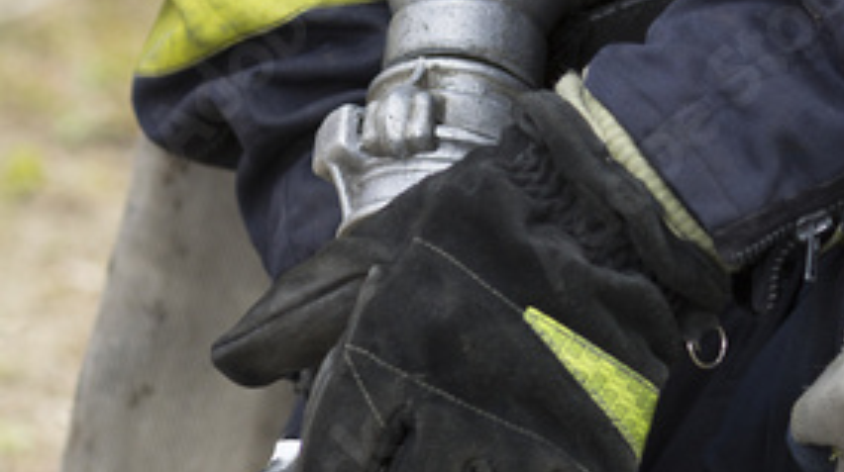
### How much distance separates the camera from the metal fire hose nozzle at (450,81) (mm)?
The metal fire hose nozzle at (450,81) sits 1085 mm from the camera.

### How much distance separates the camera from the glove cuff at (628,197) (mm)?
The glove cuff at (628,197) sits 975 mm from the camera.

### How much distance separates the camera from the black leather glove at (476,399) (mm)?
The black leather glove at (476,399) sits 947 mm from the camera.

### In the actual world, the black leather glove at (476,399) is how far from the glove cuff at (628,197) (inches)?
Taking depth into account, the black leather glove at (476,399) and the glove cuff at (628,197) are 3.6 in apart.

